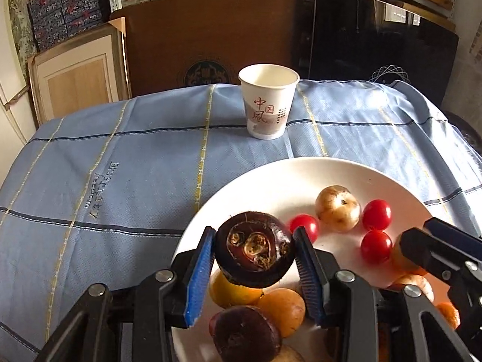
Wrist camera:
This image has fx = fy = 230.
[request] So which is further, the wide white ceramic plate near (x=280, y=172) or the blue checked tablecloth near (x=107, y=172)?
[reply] That would be the blue checked tablecloth.
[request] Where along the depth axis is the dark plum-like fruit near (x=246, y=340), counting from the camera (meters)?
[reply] Around 0.102 meters.
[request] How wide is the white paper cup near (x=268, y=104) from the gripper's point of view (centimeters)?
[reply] The white paper cup near (x=268, y=104): about 6.2 centimeters.
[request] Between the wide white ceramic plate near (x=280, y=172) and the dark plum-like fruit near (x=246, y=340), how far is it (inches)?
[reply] Roughly 6.1 inches in a straight line.
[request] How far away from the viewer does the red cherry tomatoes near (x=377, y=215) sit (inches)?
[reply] The camera is 7.5 inches from the red cherry tomatoes near (x=377, y=215).
